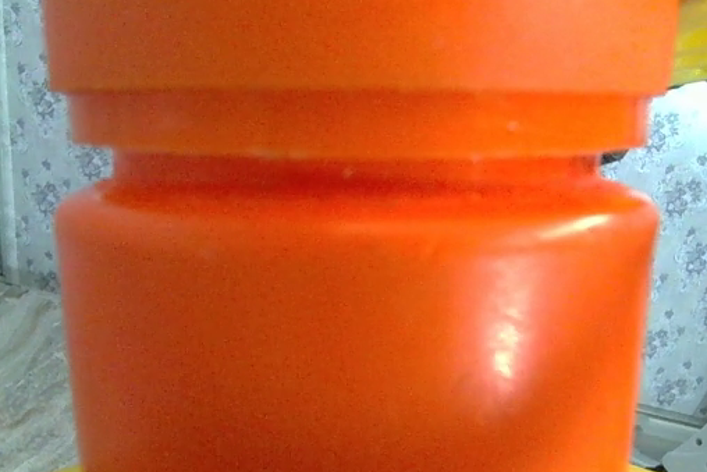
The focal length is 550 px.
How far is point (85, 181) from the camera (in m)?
0.683
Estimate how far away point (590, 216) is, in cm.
4.7
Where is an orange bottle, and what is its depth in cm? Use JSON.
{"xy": [356, 262], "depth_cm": 4.2}
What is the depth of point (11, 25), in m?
0.603
